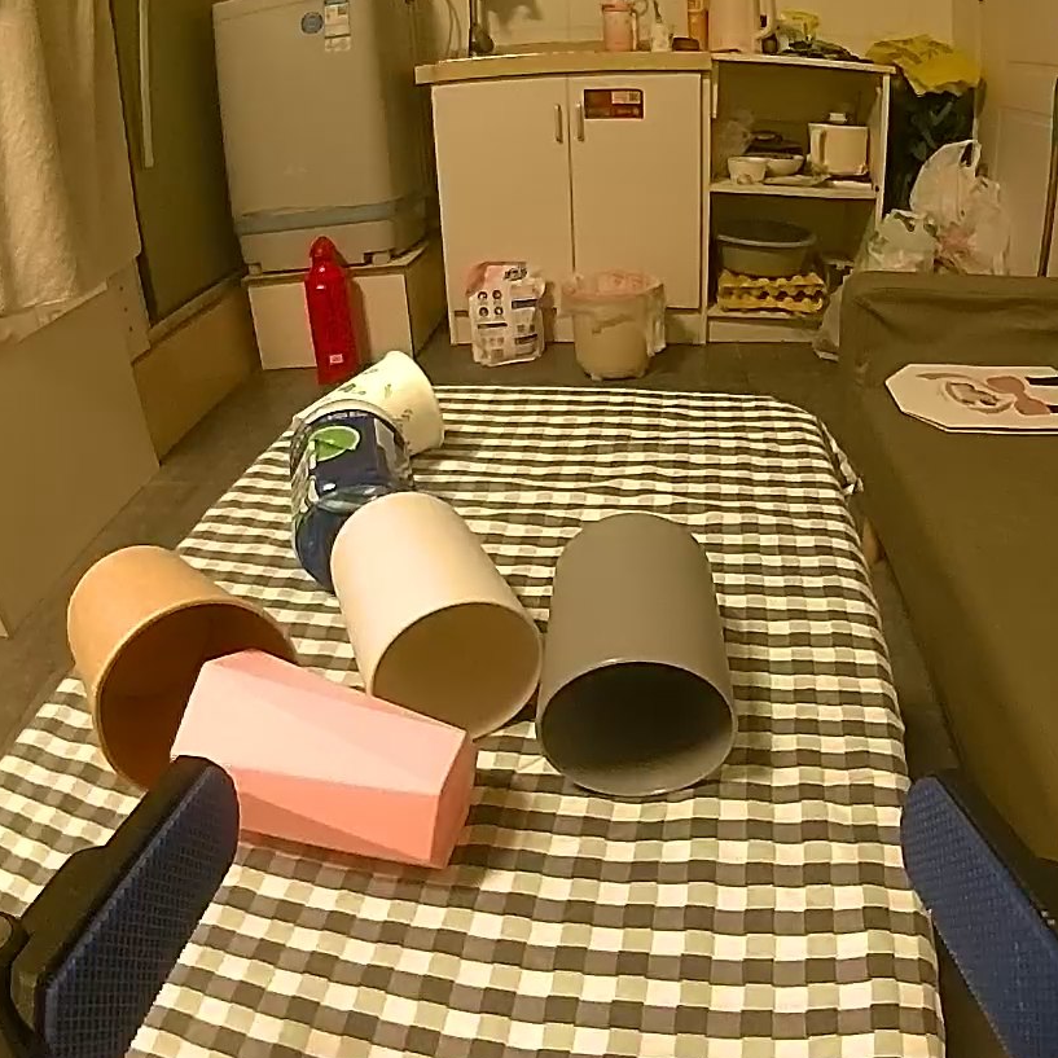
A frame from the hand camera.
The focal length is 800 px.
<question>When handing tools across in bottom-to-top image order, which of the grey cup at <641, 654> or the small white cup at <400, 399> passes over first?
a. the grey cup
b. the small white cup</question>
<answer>a</answer>
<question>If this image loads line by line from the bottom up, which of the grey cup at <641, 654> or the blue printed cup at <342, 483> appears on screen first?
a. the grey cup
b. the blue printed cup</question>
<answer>a</answer>
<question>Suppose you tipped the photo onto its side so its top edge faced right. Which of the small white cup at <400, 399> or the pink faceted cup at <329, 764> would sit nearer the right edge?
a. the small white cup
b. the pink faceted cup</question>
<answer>a</answer>
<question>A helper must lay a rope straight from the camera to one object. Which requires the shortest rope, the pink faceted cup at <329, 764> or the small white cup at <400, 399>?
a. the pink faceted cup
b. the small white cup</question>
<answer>a</answer>
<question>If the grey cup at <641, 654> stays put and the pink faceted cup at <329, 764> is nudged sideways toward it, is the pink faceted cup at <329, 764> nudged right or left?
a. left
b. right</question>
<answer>b</answer>
